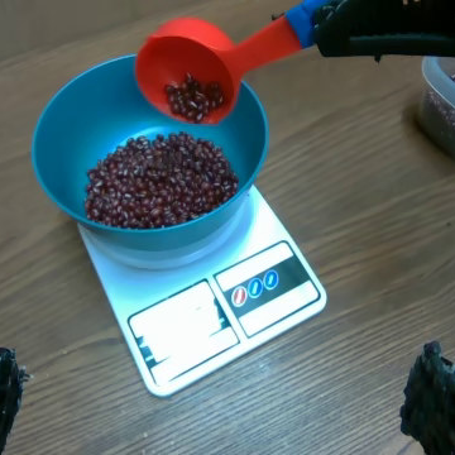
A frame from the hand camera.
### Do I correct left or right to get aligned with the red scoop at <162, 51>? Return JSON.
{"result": "left"}

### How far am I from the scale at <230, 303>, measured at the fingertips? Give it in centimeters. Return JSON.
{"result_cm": 22.2}

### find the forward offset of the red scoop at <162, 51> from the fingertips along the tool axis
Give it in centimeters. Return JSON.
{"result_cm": 19.0}

